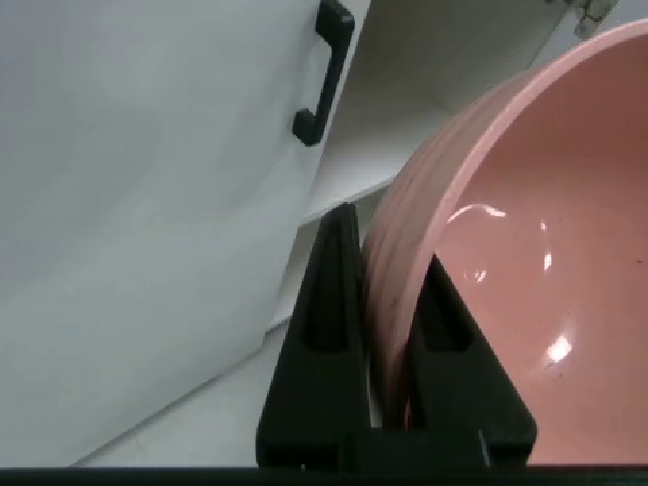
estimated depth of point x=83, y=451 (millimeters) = 552
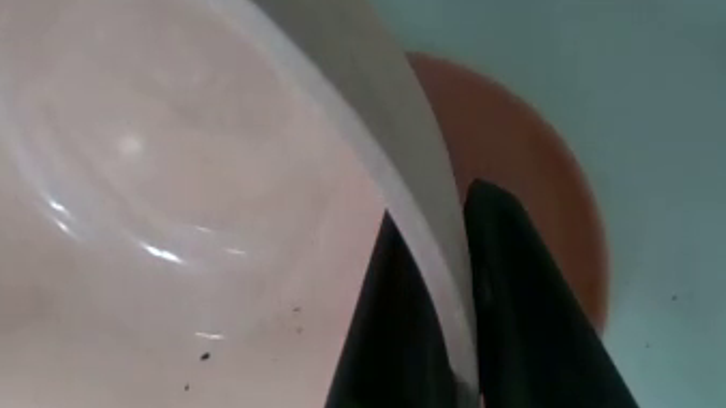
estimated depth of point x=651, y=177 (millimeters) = 185
